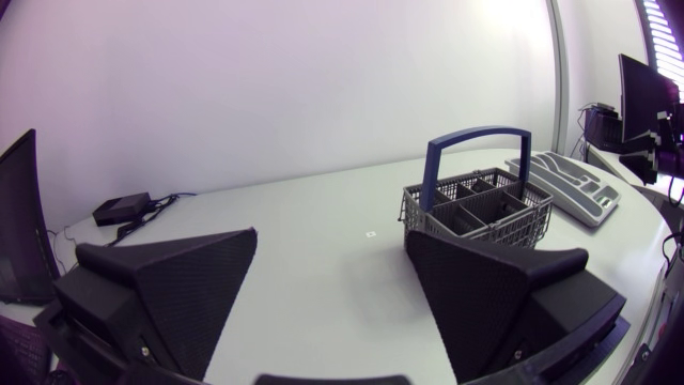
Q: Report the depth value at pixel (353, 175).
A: 75.8 cm.
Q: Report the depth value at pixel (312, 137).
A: 77.1 cm.
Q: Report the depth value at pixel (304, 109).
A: 73.6 cm.
